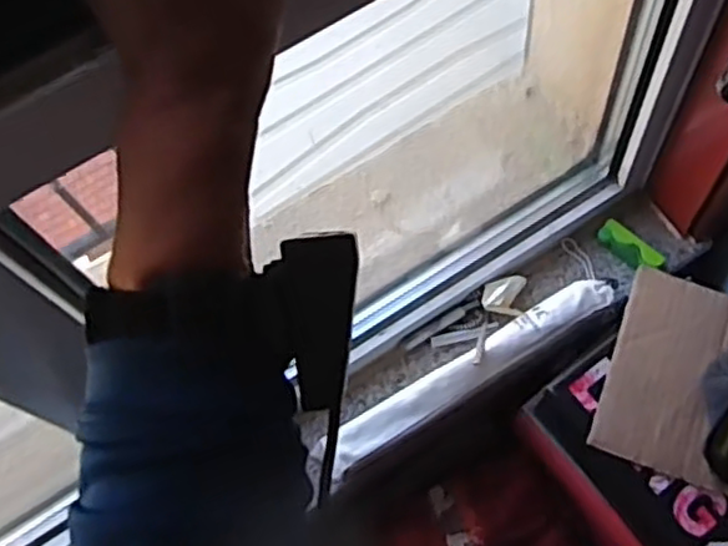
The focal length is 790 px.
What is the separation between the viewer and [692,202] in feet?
2.802

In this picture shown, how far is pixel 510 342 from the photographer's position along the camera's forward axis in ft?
2.677

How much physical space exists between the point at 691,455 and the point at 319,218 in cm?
49.7

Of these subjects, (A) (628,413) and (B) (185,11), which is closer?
(B) (185,11)

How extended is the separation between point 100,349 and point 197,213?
64 mm

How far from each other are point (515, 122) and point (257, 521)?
791 mm

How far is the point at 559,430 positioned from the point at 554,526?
17.9 cm

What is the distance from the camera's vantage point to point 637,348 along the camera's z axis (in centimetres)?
73.4

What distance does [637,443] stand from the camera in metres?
0.706

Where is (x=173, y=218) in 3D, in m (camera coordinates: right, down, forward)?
(-0.070, -0.020, 0.299)

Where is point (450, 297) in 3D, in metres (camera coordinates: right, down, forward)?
(0.094, 0.026, 0.856)

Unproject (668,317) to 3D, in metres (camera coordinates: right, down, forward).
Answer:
(0.293, 0.043, 0.747)

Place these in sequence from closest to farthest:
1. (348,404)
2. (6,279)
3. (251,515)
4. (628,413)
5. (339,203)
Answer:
1. (251,515)
2. (6,279)
3. (628,413)
4. (348,404)
5. (339,203)

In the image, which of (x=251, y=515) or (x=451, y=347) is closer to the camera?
(x=251, y=515)

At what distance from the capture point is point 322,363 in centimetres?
32.8

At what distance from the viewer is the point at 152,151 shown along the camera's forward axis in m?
0.311

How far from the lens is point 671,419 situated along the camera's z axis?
2.333 ft

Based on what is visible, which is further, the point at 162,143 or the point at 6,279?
the point at 6,279

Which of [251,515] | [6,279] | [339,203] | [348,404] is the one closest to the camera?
[251,515]

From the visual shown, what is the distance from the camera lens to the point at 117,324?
0.305 meters

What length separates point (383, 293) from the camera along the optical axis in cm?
87.6

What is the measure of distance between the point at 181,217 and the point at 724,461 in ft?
1.863

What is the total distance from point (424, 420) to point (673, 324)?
0.858 feet
